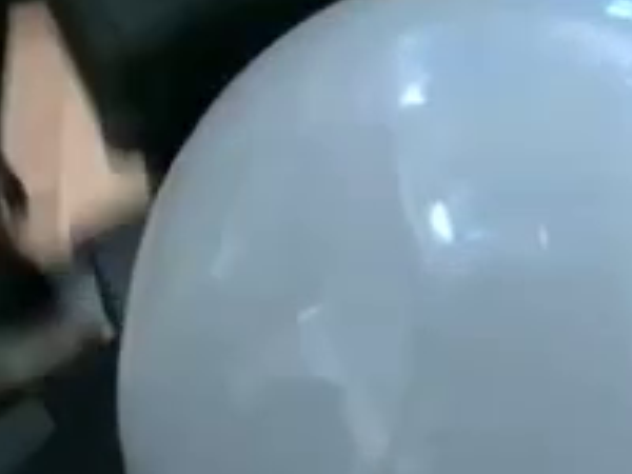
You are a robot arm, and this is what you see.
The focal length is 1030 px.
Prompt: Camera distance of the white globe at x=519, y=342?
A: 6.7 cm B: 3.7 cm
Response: A

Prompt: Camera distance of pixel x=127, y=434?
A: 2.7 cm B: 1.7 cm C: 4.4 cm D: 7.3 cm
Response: D

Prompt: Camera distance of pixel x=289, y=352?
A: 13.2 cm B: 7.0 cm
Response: B

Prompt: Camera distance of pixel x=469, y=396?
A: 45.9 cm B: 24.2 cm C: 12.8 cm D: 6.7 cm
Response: D

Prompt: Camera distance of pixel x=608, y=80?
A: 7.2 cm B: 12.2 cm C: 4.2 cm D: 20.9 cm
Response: A

